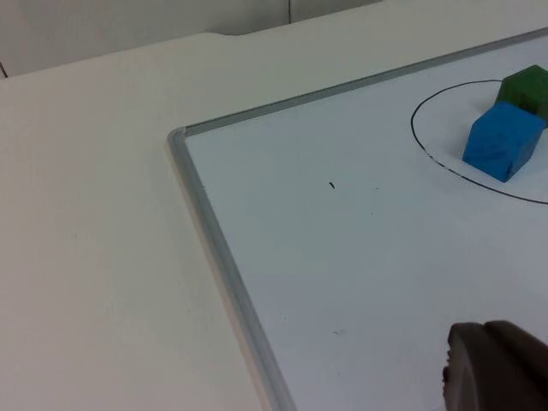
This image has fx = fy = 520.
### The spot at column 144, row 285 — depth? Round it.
46 cm

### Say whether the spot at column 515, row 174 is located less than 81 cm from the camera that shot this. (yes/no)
Yes

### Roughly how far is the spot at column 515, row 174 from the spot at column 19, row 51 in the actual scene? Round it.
61 cm

